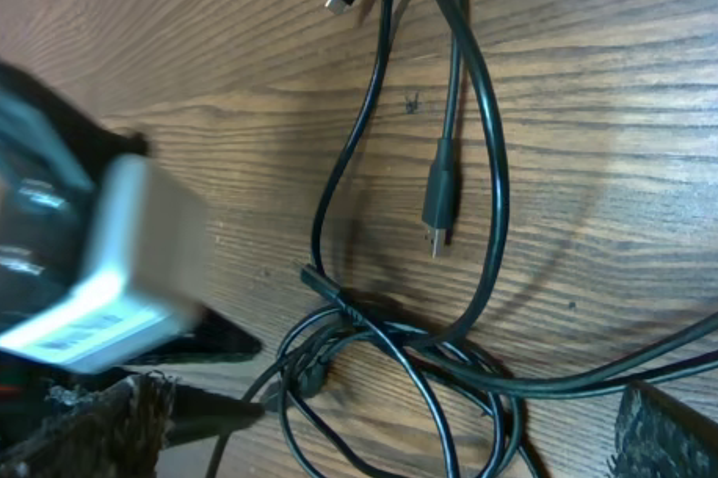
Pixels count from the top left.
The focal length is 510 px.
**Question:** How much space is there between your fingertips and the black usb plug at (439, 198) in cm? Round it. Answer in JSON.
**Answer:** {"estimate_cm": 13}

